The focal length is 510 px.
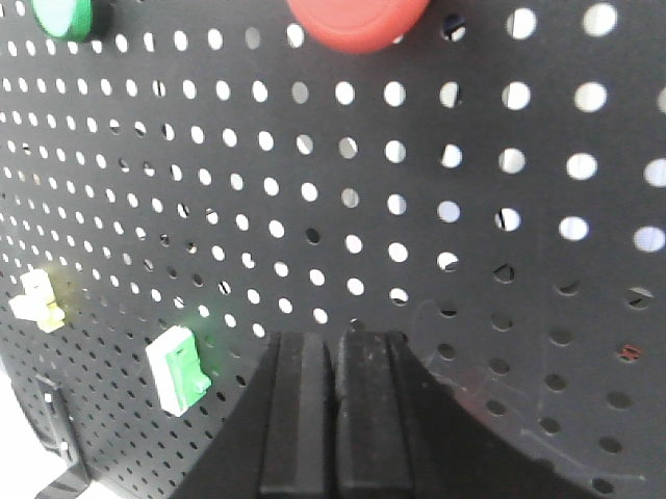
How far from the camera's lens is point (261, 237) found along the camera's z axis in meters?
0.196

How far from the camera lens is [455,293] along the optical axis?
6.31 inches

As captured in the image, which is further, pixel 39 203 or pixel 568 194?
pixel 39 203

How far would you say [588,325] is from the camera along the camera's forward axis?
14.2 centimetres

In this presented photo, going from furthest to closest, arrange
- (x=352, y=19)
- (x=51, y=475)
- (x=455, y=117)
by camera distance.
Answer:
(x=51, y=475), (x=455, y=117), (x=352, y=19)

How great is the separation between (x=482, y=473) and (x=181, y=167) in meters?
0.171

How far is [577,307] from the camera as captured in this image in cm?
14.2

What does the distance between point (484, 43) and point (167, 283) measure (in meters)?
0.177

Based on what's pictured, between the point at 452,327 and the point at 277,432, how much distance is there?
0.099 meters

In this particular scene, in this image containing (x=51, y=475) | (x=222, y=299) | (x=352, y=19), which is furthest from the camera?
(x=51, y=475)

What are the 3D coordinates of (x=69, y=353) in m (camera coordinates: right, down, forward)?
(-0.172, 0.080, 0.339)

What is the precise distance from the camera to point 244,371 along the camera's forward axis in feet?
0.755

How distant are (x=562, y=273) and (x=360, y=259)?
0.063 meters

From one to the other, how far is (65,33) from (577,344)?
0.195 m

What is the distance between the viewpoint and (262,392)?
0.089 meters

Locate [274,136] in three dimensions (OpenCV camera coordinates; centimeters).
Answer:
(-2.0, -3.3, 17.4)

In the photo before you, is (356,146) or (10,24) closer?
(356,146)

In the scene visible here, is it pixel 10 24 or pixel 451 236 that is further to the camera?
pixel 10 24

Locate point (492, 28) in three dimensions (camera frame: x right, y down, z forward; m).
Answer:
(0.039, -0.050, 0.126)

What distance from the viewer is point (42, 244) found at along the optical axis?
11.66 inches

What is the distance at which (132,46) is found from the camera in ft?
0.638

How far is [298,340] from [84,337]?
26.0 cm

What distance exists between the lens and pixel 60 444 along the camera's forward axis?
1.316ft
